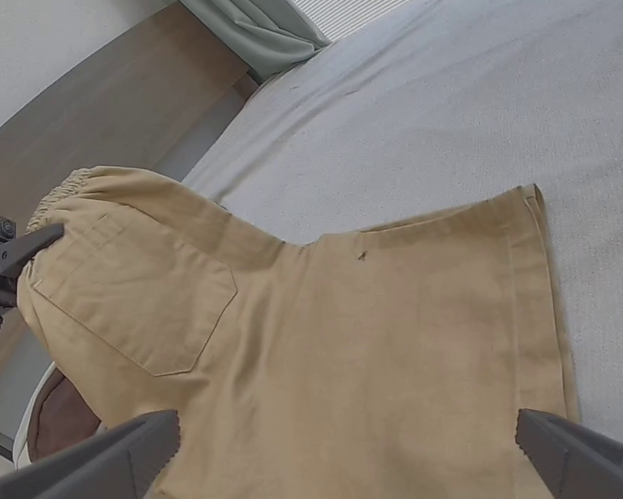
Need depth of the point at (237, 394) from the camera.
27.1 cm
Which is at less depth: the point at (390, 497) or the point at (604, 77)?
the point at (390, 497)
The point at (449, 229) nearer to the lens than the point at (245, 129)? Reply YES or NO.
YES
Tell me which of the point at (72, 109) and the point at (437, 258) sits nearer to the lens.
the point at (437, 258)
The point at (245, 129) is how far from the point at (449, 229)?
80.1 cm
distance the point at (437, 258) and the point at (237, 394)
17.9 cm
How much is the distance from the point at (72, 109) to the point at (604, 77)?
118.4 cm
